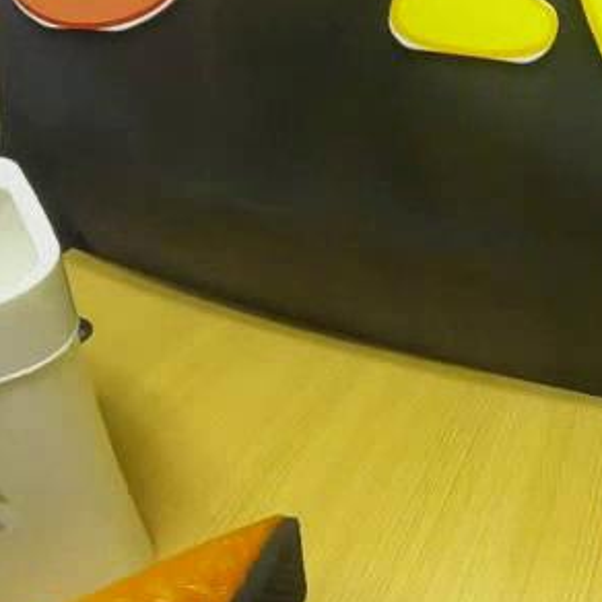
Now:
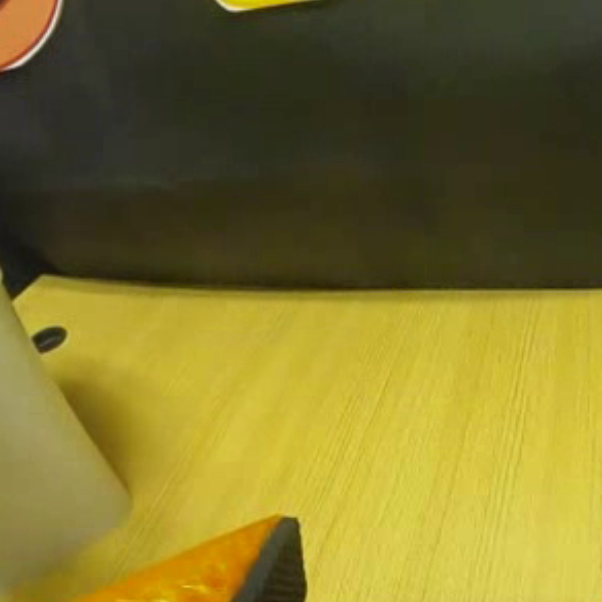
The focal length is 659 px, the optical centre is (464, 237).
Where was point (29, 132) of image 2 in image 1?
[109, 105]
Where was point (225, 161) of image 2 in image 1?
[338, 200]
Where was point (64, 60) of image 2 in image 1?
[175, 36]
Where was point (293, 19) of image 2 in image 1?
[472, 73]
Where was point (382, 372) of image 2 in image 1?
[452, 462]
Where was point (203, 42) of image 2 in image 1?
[356, 64]
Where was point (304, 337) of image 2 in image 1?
[368, 401]
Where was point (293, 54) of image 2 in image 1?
[453, 105]
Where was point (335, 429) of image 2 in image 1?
[395, 520]
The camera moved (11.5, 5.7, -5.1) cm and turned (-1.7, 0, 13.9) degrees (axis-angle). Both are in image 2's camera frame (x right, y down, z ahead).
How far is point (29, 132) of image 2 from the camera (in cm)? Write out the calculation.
Same point in image 1: (109, 105)
Lens distortion: too large to triangulate
Depth ≈ 61.2 cm
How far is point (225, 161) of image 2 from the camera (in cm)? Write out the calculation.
Same point in image 1: (338, 200)
Lens distortion: too large to triangulate
Depth ≈ 60.0 cm
